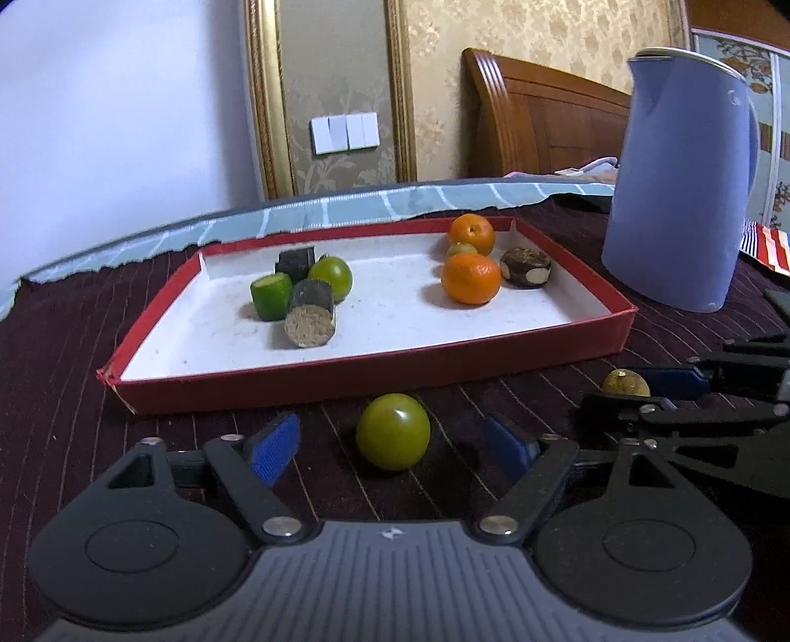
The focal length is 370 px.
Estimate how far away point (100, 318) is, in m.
0.296
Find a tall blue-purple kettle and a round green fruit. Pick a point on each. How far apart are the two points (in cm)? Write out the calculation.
Tall blue-purple kettle: pixel (684, 183), depth ≈ 21.2 cm
Round green fruit: pixel (393, 431), depth ≈ 14.7 cm
Offset in the image plane ≈ 28.6 cm
Depth offset = 21.2 - 14.7 = 6.5 cm
Total distance = √(offset in the image plane² + depth offset²) = √(28.6² + 6.5²) = 29.3 cm
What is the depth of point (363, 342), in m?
0.238
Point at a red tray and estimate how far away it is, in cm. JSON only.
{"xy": [375, 376], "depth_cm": 18.4}
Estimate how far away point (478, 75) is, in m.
0.885
